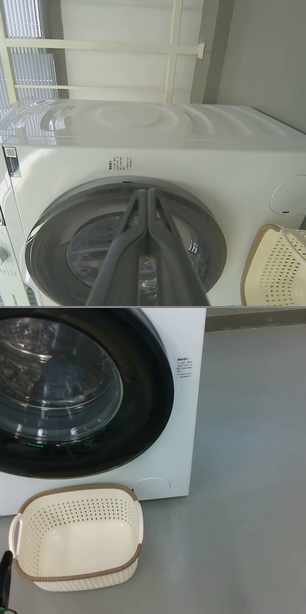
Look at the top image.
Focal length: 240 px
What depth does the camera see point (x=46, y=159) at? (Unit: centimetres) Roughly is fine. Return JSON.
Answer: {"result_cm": 43}
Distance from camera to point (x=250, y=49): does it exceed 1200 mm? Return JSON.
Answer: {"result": false}
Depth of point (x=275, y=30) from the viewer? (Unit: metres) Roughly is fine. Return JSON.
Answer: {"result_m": 0.74}
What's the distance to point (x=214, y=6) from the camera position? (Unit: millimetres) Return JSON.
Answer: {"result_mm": 1040}
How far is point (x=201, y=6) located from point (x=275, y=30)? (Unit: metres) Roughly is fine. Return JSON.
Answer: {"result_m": 0.54}
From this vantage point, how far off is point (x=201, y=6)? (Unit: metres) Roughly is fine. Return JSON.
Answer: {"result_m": 1.14}
